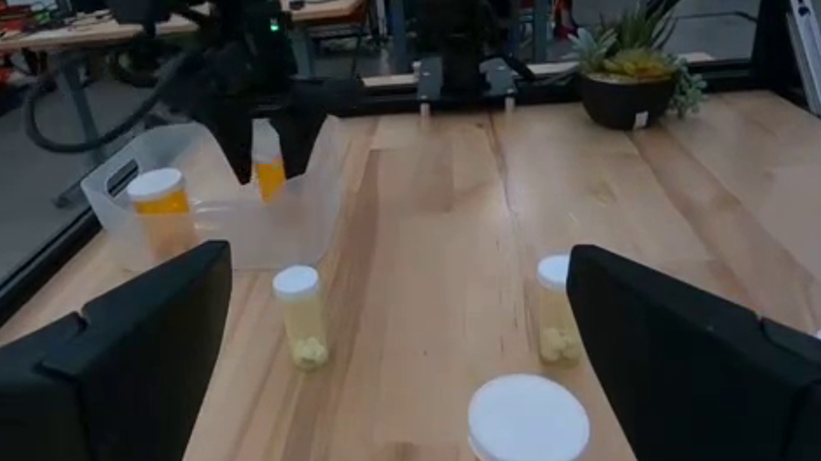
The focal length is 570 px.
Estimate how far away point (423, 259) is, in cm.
43.9
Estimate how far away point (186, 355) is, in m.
0.09
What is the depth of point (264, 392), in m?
0.34
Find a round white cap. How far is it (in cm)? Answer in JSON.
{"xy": [296, 282], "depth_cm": 32.7}
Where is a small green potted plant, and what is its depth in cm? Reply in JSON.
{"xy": [638, 84], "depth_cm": 57.9}
